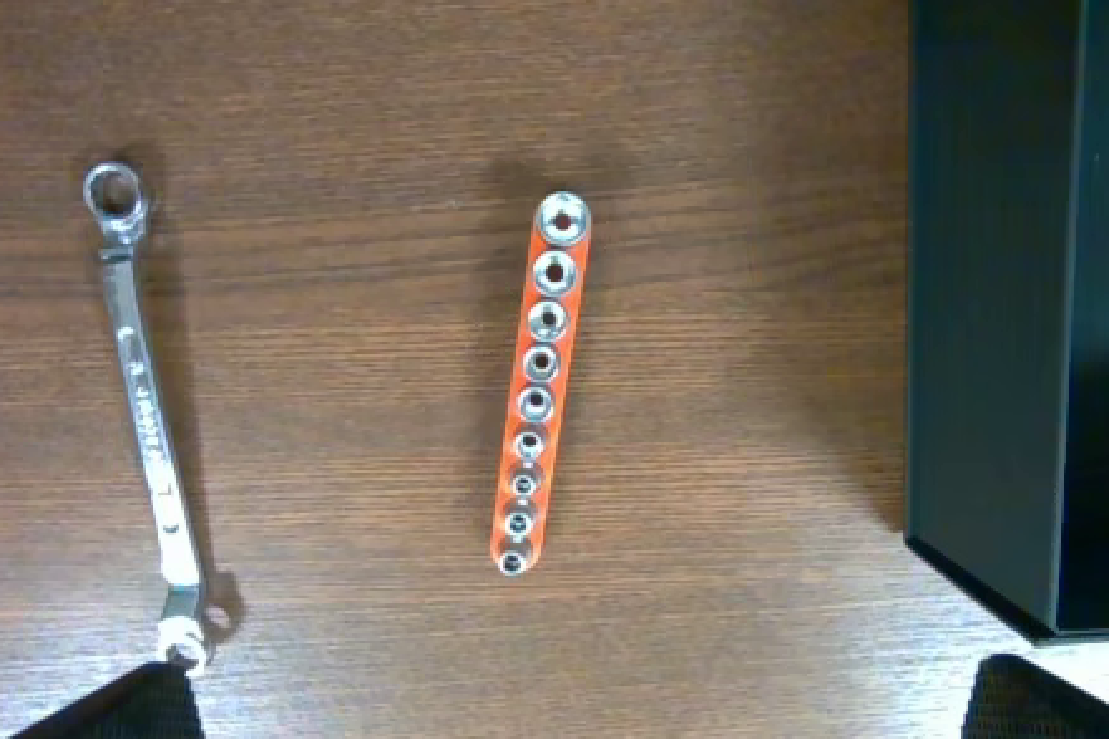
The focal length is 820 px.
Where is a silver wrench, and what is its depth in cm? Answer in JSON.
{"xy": [114, 189], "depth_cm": 25.6}
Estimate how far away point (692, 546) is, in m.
0.277
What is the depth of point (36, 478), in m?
0.270
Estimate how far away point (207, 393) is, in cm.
26.6
